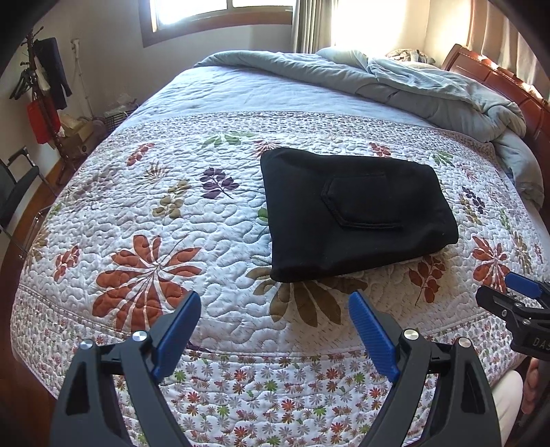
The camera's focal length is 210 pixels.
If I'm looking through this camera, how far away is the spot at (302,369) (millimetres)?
Approximately 194 millimetres

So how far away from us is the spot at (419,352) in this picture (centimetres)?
Approximately 6.0 centimetres

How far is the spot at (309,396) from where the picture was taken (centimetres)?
Approximately 17.4 centimetres

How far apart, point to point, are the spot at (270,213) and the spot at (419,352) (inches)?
Approximately 8.3 inches

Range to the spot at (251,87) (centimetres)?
Approximately 75.4 centimetres

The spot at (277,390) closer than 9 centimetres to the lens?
Nope

